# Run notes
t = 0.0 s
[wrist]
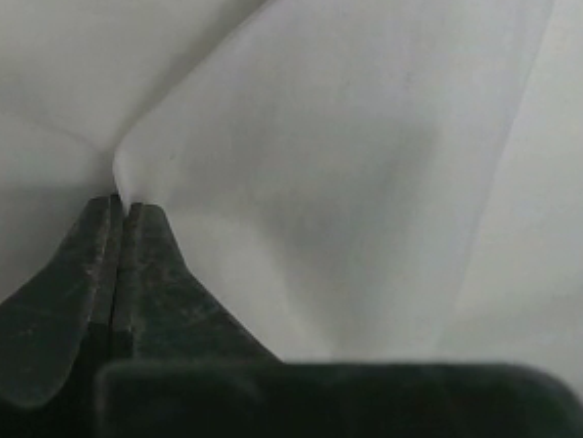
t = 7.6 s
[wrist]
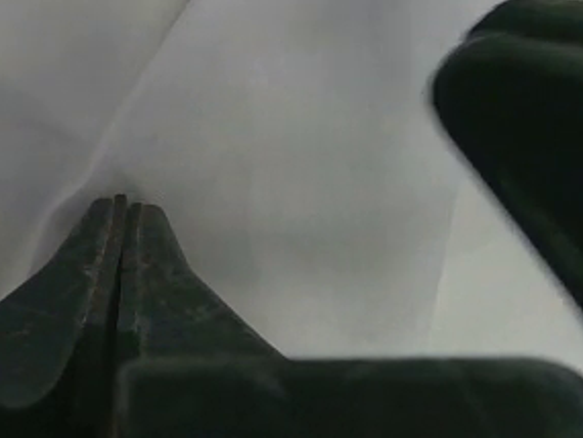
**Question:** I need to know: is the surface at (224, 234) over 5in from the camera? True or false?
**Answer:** True

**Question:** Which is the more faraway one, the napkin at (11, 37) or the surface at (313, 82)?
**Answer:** The surface at (313, 82)

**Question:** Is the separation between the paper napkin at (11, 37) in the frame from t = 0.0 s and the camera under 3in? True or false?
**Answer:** False

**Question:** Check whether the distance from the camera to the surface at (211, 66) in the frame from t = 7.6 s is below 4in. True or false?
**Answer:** False

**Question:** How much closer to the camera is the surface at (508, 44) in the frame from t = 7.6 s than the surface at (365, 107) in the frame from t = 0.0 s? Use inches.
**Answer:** 3.1in

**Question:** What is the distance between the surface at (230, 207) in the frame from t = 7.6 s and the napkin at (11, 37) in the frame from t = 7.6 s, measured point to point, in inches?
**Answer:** About 2.3in

